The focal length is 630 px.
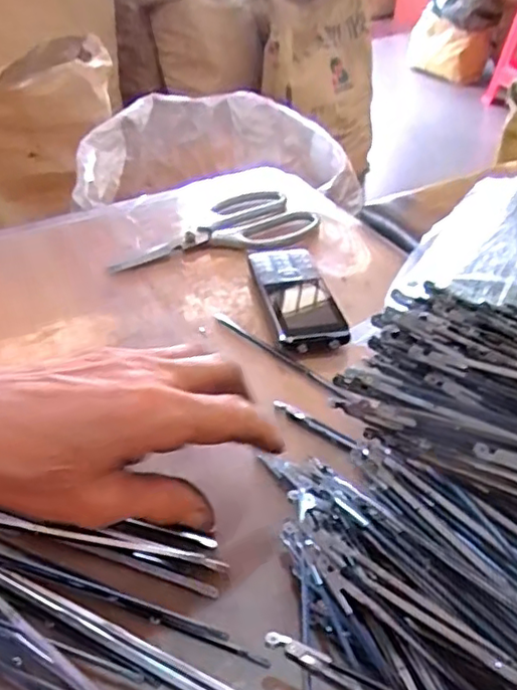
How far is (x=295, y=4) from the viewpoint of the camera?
1851 mm

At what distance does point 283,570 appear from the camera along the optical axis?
31.0 centimetres

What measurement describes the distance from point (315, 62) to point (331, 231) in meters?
1.43

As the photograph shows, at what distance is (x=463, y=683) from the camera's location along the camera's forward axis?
0.813ft

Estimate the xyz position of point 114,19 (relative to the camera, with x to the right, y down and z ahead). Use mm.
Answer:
(-391, -868, 1750)

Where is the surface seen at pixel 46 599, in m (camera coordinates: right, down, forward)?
(-0.103, 0.124, 0.291)

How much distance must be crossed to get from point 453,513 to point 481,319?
0.11m

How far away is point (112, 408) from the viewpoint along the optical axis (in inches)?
9.27

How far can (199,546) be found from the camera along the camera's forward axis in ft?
1.05

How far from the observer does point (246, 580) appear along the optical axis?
30.7 centimetres

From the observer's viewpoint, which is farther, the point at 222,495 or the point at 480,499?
the point at 222,495

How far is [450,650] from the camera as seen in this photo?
255 millimetres

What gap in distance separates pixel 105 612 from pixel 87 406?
0.12 meters

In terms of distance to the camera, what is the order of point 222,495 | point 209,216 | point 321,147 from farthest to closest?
1. point 321,147
2. point 209,216
3. point 222,495

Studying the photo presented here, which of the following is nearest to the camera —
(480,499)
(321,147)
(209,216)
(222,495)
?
(480,499)

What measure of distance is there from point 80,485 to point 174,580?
0.321 feet

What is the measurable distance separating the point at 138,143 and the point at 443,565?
784 mm

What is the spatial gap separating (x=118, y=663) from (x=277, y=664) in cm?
7.2

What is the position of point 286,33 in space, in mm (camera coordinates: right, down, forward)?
(72, -859, 1842)

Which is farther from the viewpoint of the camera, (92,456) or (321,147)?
(321,147)

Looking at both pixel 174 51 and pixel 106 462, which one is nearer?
pixel 106 462

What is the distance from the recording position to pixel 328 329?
0.45 meters

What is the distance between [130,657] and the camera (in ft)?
0.89
